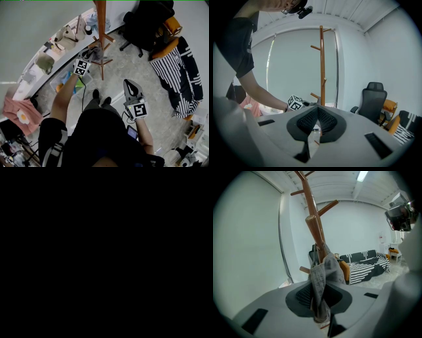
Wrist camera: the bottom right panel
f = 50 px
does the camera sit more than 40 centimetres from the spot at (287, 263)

yes

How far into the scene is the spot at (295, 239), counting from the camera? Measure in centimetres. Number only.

77.5

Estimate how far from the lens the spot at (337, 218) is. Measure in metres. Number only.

1.571

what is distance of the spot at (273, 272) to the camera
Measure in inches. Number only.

21.6

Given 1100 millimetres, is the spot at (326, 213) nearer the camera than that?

no

